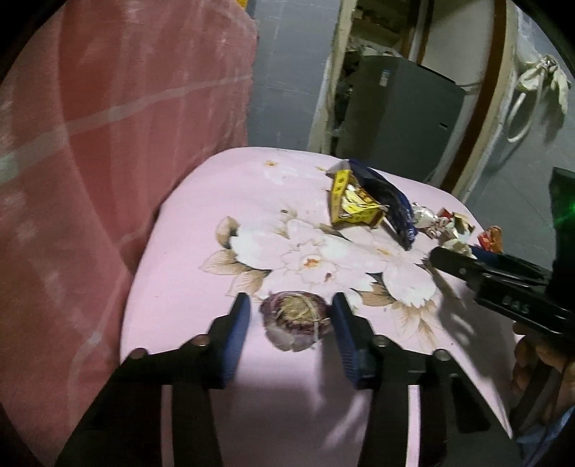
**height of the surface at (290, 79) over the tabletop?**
about 8.9 cm

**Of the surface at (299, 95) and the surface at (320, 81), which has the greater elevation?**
the surface at (320, 81)

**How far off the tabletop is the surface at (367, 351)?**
about 4.2 cm

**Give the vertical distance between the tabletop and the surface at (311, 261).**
about 0.0 cm

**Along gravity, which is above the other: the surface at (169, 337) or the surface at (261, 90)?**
the surface at (261, 90)

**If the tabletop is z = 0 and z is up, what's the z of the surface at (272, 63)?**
about 13.3 cm

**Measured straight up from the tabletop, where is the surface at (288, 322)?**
about 1.5 cm

